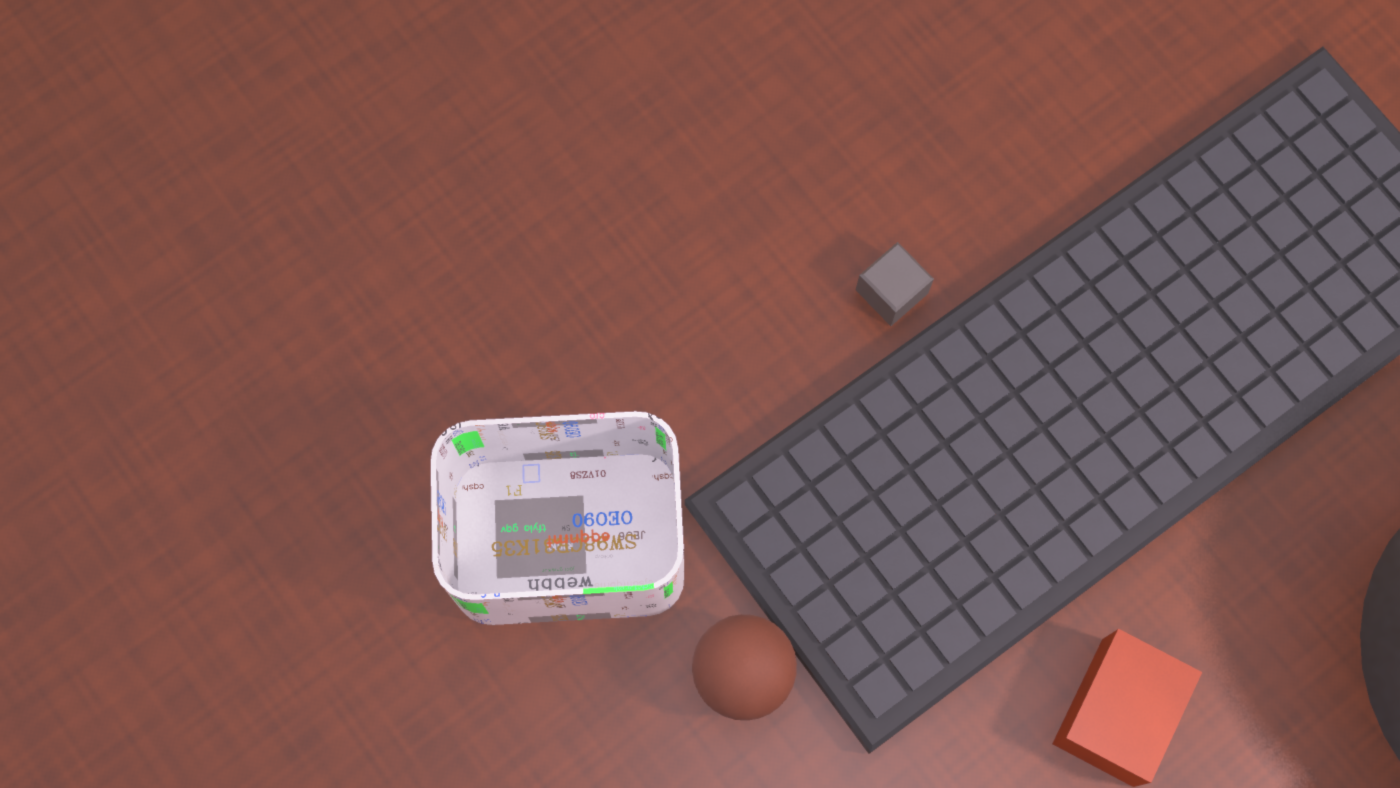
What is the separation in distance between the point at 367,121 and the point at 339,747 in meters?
0.280

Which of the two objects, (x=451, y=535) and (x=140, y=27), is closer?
(x=451, y=535)

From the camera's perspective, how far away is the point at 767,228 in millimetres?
822

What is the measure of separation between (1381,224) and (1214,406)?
0.115 meters

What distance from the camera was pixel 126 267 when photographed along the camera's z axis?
0.816m

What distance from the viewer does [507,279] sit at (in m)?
0.815

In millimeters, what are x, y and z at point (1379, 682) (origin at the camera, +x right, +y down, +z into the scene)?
(279, 118, 753)

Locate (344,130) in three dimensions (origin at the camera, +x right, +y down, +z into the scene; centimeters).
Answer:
(-16.1, -12.0, 83.3)

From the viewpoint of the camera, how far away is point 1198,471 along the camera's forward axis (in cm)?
77.5

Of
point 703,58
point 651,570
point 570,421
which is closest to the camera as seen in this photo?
point 570,421

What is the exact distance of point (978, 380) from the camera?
0.786m

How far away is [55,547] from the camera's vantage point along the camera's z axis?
782 mm

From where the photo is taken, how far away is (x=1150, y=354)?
790 mm

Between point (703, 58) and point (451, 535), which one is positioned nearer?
point (451, 535)

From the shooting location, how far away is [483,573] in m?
0.777

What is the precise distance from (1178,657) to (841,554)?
14.9cm

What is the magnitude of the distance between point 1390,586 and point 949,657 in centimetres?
18.1
